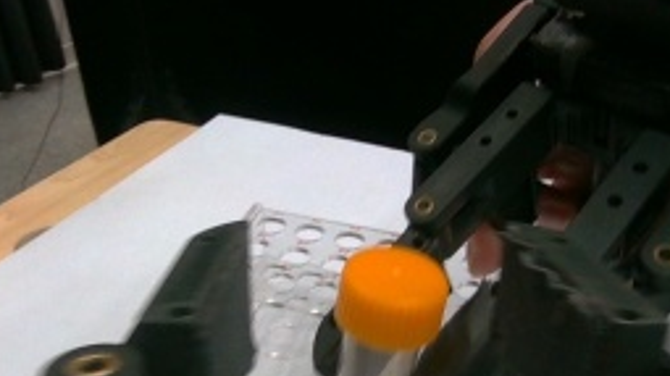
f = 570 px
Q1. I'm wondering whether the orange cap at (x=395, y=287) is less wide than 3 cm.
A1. yes

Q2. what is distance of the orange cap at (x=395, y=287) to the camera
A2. 10.6 cm

